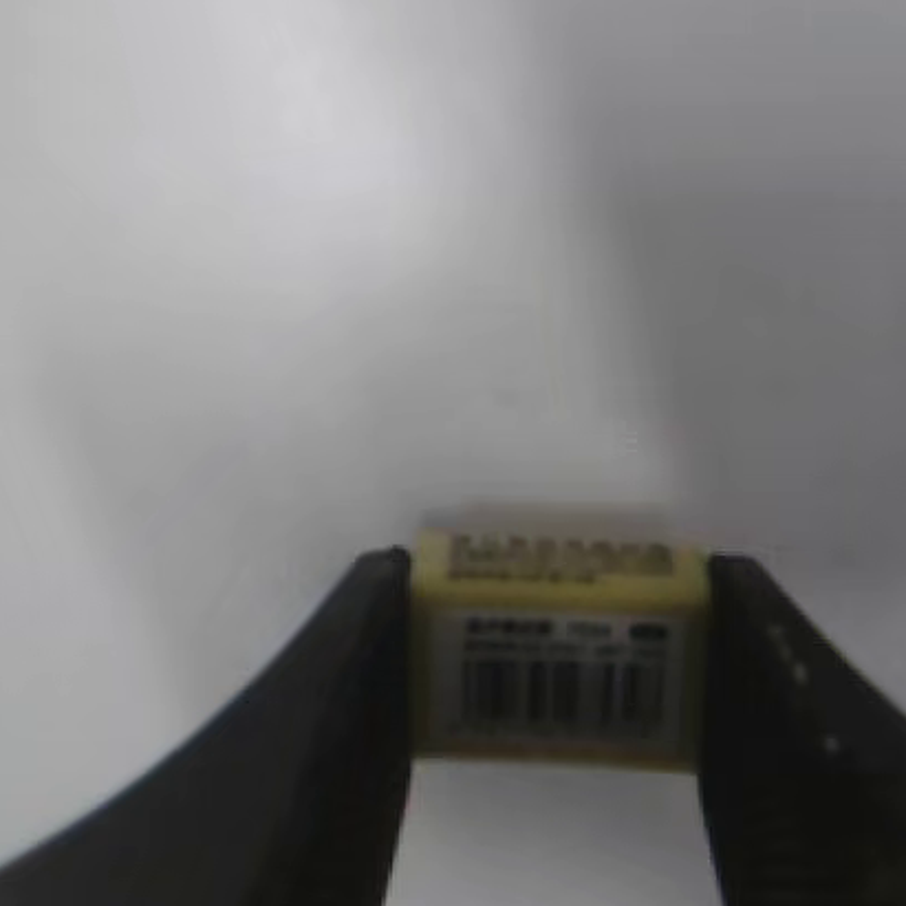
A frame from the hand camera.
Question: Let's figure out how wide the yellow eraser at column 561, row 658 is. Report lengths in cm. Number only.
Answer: 2.9

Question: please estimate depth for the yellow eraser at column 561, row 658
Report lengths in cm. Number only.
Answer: 10.9

